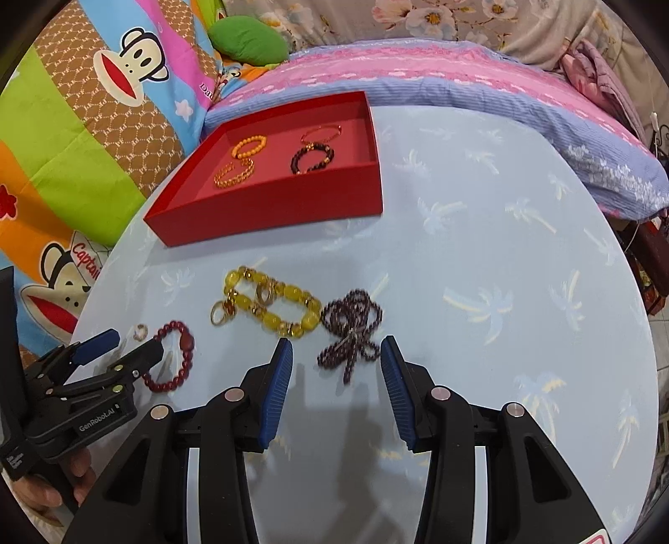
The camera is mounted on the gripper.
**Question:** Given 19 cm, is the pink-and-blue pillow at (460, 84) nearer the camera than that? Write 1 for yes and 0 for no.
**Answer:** 0

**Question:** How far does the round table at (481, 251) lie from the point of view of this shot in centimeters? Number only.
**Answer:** 17.5

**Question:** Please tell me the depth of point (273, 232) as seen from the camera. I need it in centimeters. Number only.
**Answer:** 22.6

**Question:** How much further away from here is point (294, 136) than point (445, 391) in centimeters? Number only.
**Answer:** 26.8

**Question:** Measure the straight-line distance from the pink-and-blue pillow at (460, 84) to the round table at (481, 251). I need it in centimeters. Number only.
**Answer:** 41.2

